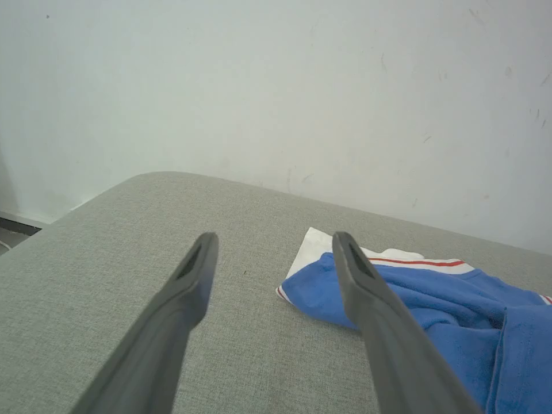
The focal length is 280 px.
Please report the distance between the lens and the spot at (279, 101).
Answer:
approx. 533 mm
How much farther from the viewer is the spot at (233, 58) than the garment seen at (436, 298)?
Answer:
approx. 284 mm
How far is the spot at (174, 109) from where the picture was taken?
Answer:
approx. 582 mm
Can you tell how far the spot at (372, 200) is from the camera?
Answer:
approx. 595 mm
The garment seen at (436, 298) from the spot at (93, 36), distance?
Answer:
approx. 707 mm
Could you estimate how far the spot at (182, 51) is from the camera?
Answer:
approx. 522 mm
quick q: the spot at (156, 100) under 1000 mm from the cam?
Answer:
yes
